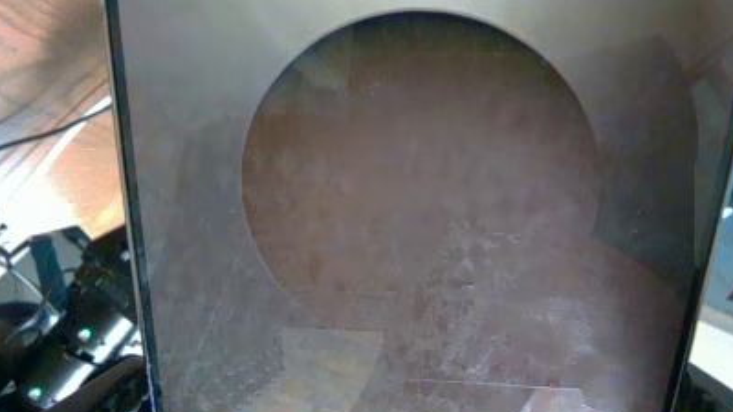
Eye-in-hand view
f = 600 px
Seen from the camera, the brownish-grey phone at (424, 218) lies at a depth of 3.2 in.
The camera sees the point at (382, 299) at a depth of 3.3 in.
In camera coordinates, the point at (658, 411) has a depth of 3.4 in.
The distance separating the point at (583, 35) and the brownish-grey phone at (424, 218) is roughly 1.2 in.
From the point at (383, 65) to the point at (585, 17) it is 1.0 in.
